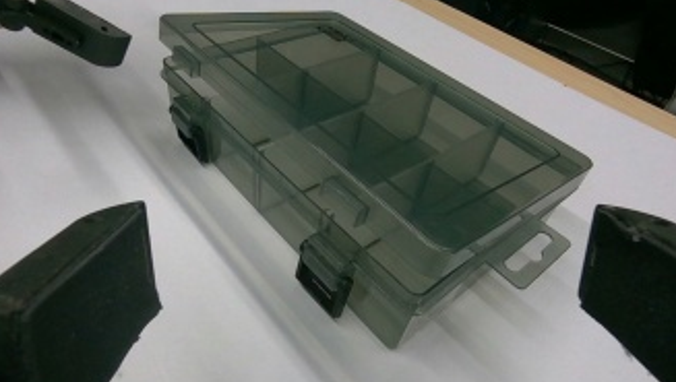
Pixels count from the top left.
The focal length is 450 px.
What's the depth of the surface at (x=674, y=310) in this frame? 7.2 cm.
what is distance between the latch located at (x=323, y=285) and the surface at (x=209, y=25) 15.5 cm.
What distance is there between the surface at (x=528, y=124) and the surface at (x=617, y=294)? 17.7 cm.
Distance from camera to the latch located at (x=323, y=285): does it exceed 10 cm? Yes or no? Yes.
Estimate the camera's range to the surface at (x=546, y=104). 36.0 cm.
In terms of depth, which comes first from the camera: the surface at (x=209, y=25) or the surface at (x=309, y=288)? The surface at (x=309, y=288).
